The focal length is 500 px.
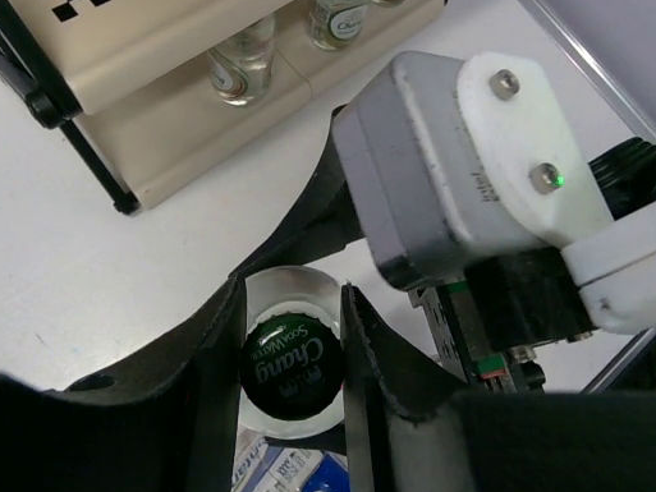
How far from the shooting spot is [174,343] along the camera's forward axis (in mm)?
95

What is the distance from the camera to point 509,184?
88 mm

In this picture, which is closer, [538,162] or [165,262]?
[538,162]

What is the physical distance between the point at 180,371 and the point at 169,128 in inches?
19.12

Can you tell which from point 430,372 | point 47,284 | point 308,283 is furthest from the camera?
point 47,284

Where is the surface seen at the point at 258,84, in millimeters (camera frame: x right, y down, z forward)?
(-70, -164, 505)

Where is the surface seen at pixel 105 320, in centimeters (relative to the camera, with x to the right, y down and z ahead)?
(-21.8, 7.3, 48.7)

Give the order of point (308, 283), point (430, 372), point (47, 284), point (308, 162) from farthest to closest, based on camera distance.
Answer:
point (308, 162)
point (47, 284)
point (308, 283)
point (430, 372)

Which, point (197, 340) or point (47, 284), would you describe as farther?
point (47, 284)

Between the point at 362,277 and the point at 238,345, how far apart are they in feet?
1.46

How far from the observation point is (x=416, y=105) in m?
0.09

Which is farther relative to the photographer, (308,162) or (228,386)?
(308,162)

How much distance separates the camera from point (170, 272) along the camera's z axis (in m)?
0.51

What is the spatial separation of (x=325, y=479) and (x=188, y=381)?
8.79 inches

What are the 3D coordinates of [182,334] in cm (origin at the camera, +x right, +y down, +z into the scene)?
(-2.9, 1.8, 10.0)

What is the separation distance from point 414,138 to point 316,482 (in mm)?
236

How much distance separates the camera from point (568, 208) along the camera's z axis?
0.308 ft

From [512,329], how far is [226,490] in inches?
2.46

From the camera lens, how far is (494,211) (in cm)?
8.8

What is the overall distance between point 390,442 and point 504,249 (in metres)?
0.05

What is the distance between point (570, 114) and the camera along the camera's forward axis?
668 millimetres

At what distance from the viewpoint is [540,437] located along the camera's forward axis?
32 millimetres

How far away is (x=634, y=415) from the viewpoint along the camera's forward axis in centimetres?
3.3
